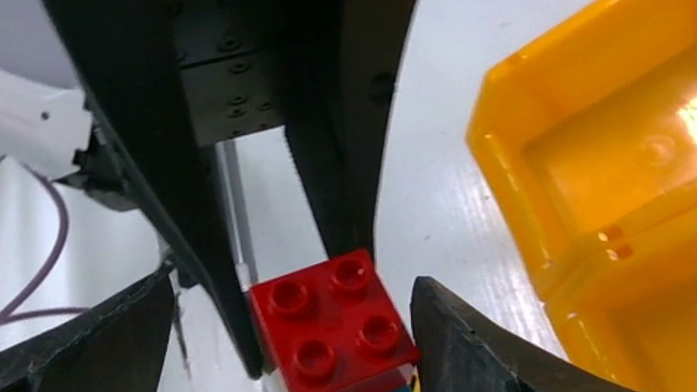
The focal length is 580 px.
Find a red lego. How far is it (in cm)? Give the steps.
Position in the image: (339, 345)
Endpoints: (273, 359), (394, 312)
Size in the image = √((394 − 273)² + (359 − 312)²) = 130 px
Actual size ≈ 3.0 cm
Depth = focal length × actual size ÷ size in the image = 580 × 3.0 ÷ 130 = 13.4 cm
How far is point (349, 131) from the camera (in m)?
0.146
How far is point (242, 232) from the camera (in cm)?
53.7
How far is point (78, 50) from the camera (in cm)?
10.9
